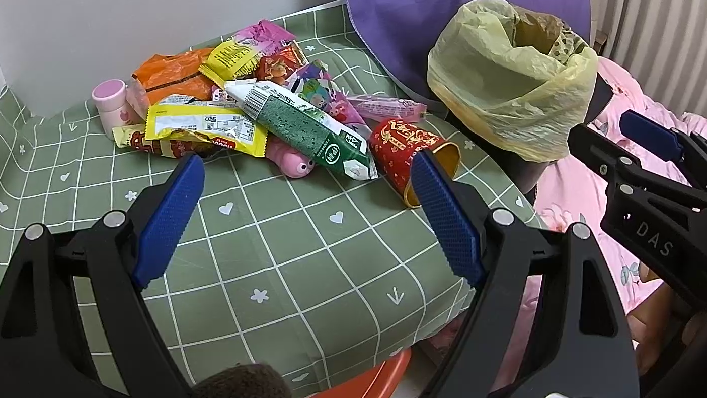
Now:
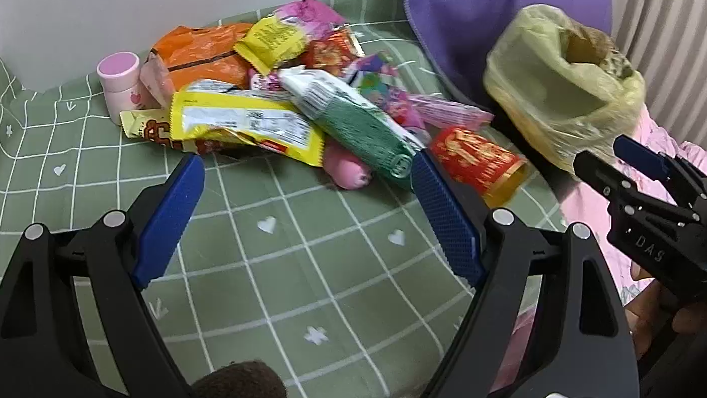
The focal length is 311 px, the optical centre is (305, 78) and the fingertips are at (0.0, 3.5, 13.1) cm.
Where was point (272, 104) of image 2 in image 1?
[224, 110]
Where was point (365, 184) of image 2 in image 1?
[307, 172]
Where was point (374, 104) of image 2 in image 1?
[315, 105]
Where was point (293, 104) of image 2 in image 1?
[239, 108]
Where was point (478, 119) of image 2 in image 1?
[414, 111]
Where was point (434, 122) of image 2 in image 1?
[374, 117]
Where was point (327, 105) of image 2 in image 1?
[263, 107]
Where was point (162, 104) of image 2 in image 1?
[143, 118]
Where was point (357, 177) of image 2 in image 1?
[299, 166]
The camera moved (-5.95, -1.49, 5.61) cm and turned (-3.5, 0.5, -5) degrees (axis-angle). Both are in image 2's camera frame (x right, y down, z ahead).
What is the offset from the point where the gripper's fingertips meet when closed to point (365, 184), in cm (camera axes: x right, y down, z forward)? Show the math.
Same point in image 1: (307, 172)
Lens distortion: small
Without the rotation = (307, 172) rotated by (3.5, -0.5, 5) degrees = (297, 151)
Disparity in x = 297 − 365 = -68 px
Pixels from centre = 297 − 305 = -8 px
Depth = (focal length × move right − pixels from centre × move ahead) / disparity = (311 × (-5.95) − (-8) × 5.61) / (-68) = (-1850.45 − (-44.88)) / (-68) = -1805.57 / (-68) = 26.6 cm
Right of the camera ≈ 5.4 cm
Down from the camera ≈ 9.6 cm
Offset = (right, down, depth) − fingertips = (5.4, 9.6, 26.6) − (0.0, 3.5, 13.1) = (5.4, 6.1, 13.5) cm
Between the fingers? no
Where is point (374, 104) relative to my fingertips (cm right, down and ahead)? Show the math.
Same point in image 1: (315, 105)
Lens distortion: small
Without the rotation = (315, 105) rotated by (3.5, -0.5, 5) degrees = (311, 87)
Disparity in x = 311 − 374 = -63 px
Pixels from centre = 311 − 305 = 6 px
Depth = (focal length × move right − pixels from centre × move ahead) / disparity = (311 × (-5.95) − 6 × 5.61) / (-63) = (-1850.45 − 33.66) / (-63) = -1884.11 / (-63) = 29.9 cm
Right of the camera ≈ 6.8 cm
Down from the camera ≈ 2.5 cm
Offset = (right, down, depth) − fingertips = (6.8, 2.5, 29.9) − (0.0, 3.5, 13.1) = (6.8, -1.0, 16.8) cm
Between the fingers? no
